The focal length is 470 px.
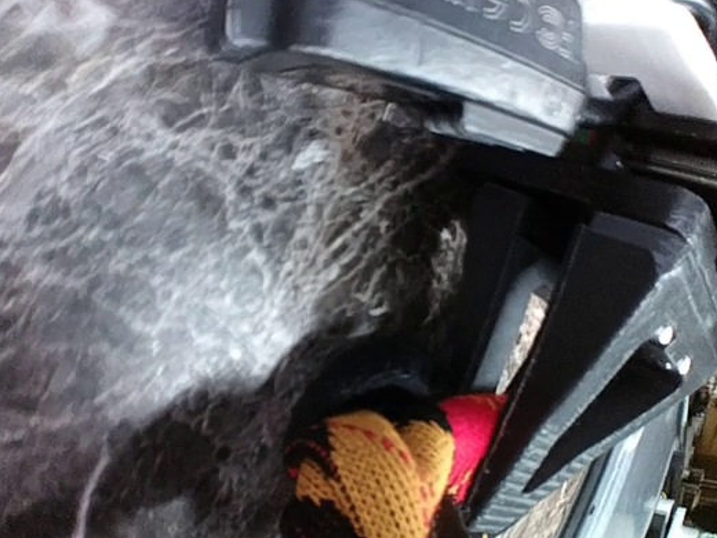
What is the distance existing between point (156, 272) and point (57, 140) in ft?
0.09

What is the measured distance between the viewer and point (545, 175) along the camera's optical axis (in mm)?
100

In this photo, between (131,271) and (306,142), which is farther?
(306,142)

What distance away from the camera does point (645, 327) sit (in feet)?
0.26

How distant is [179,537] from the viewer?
3.07 inches

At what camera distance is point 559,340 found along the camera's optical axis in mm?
88

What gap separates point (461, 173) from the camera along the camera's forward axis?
13.0 centimetres

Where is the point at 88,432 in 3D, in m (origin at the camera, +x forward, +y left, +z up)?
(0.067, 0.045, -0.027)

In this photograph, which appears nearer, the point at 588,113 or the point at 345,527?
the point at 345,527

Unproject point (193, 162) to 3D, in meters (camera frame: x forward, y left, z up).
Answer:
(0.078, 0.029, 0.018)

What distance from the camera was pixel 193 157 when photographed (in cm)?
7.8

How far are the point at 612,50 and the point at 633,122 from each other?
0.070ft

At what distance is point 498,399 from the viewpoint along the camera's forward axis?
10.3 cm

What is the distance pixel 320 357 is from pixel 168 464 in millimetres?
40

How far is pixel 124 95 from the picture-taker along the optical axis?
2.67 inches

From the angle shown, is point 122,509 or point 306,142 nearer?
point 122,509

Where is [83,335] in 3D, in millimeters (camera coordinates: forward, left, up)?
(66, 44, -11)

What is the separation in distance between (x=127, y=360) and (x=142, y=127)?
0.04 meters

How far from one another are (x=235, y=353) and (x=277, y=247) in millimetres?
22

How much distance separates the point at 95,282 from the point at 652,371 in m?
0.13

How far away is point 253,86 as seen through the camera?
0.279 ft
